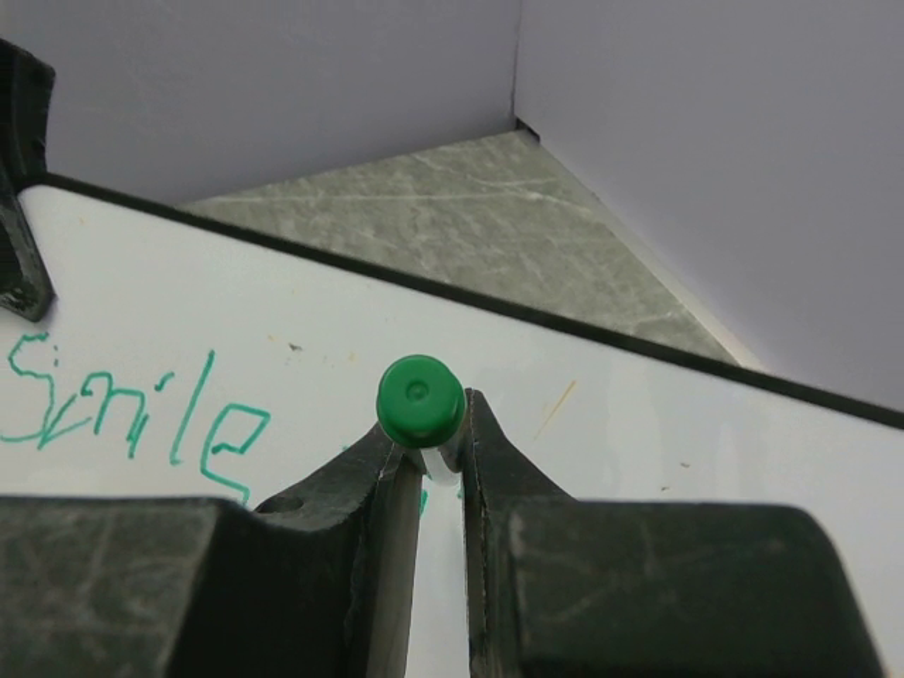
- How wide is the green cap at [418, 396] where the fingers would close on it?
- 15 mm
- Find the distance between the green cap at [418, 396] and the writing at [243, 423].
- 147 mm
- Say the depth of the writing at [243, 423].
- 217 mm
